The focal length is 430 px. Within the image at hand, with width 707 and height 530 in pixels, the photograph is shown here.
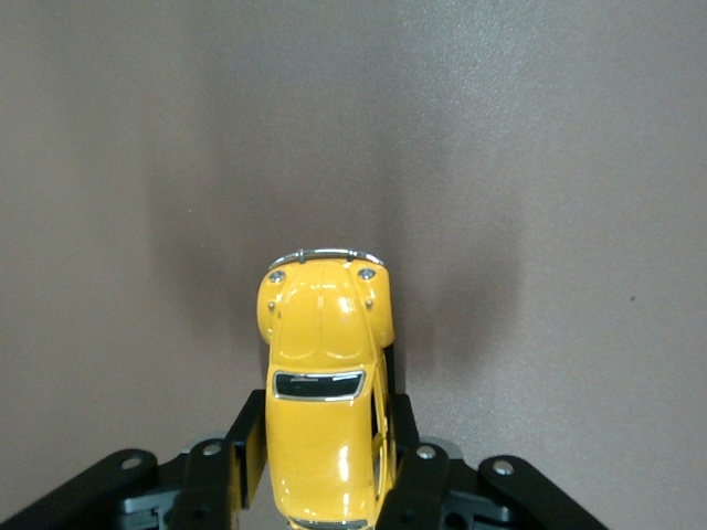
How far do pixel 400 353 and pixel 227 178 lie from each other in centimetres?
9.6

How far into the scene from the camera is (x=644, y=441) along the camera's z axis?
15.5 cm

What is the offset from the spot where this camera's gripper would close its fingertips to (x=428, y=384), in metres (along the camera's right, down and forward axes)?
(0.038, -0.018, 0.001)

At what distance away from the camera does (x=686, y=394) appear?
0.497 ft

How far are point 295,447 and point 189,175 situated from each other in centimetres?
11.0

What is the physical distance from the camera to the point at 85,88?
17.1 centimetres

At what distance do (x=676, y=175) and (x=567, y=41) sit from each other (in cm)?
5.8

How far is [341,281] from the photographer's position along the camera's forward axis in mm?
139

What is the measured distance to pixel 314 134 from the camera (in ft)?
0.523

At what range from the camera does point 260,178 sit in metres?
0.165

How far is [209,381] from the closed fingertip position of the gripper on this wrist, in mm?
56

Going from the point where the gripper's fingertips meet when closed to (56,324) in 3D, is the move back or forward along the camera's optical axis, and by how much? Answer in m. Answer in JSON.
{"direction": "forward", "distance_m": 0.022}

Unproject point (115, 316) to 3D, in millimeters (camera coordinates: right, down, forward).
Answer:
(-103, 20, 182)

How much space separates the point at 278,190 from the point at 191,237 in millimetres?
41

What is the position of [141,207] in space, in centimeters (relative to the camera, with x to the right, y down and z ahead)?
(-8.8, -2.6, 17.4)

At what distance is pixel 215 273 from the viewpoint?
17.2 centimetres

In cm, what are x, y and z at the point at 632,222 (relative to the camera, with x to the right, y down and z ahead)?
(9.5, -1.6, 14.7)

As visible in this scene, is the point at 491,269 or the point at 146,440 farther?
the point at 146,440

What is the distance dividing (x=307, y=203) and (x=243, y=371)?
0.074 metres

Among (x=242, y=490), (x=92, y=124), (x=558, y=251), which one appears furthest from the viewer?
(x=92, y=124)

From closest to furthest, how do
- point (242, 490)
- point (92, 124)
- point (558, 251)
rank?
point (242, 490), point (558, 251), point (92, 124)

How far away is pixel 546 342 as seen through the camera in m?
0.156

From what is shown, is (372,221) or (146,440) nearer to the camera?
(372,221)

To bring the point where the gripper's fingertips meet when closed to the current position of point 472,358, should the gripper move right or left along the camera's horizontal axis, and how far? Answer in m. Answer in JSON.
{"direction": "right", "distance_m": 0.054}

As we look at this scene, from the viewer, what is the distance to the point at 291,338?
0.137m

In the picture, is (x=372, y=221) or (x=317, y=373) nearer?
(x=317, y=373)
